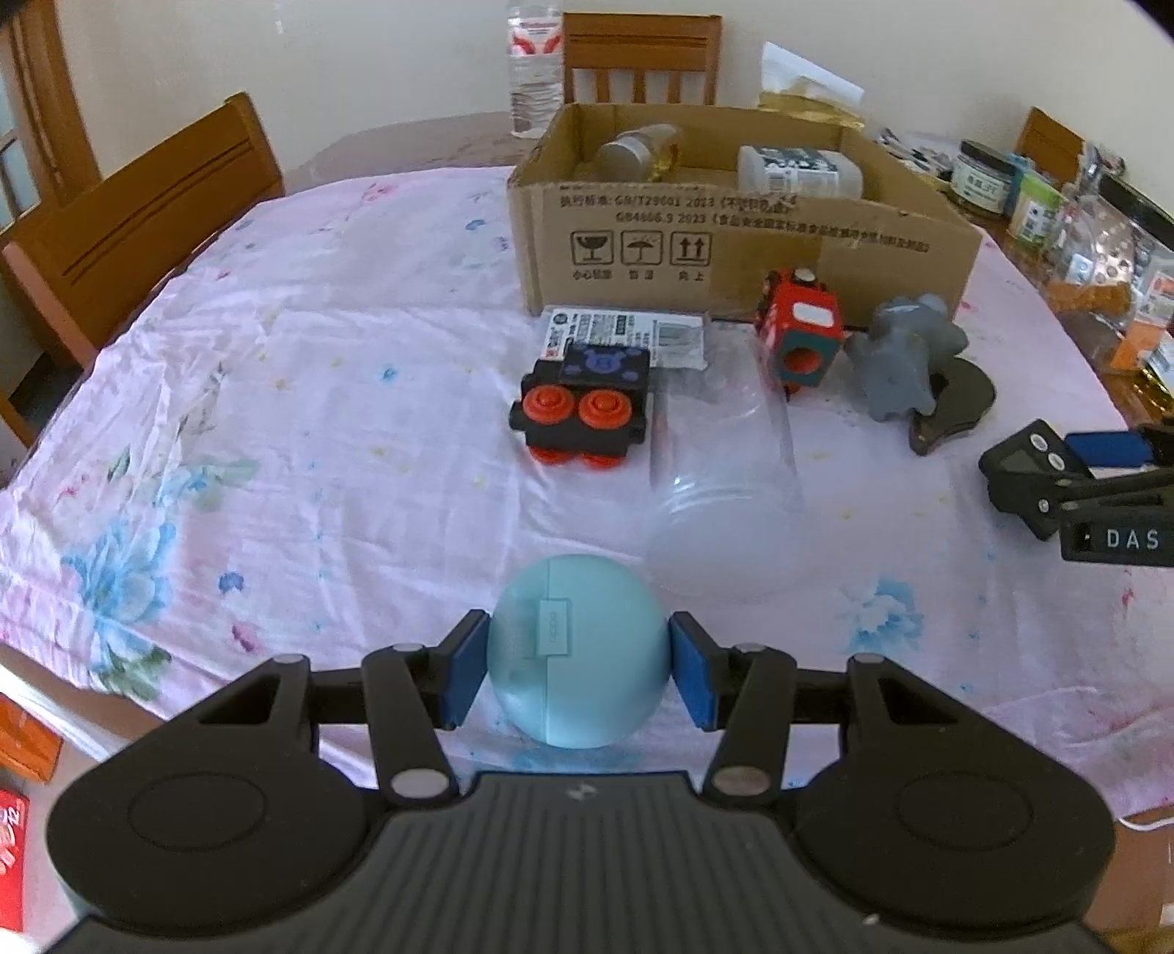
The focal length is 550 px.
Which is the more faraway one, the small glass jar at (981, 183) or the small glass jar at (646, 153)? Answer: small glass jar at (981, 183)
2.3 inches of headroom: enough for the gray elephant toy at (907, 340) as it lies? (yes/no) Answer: yes
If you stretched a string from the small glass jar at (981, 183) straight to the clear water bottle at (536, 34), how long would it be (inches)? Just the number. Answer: 19.8
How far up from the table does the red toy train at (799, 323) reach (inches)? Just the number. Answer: 1.9
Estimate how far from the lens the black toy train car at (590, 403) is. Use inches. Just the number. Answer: 7.8
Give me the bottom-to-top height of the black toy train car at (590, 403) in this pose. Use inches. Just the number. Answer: 1.1
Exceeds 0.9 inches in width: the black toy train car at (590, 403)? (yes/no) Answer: yes
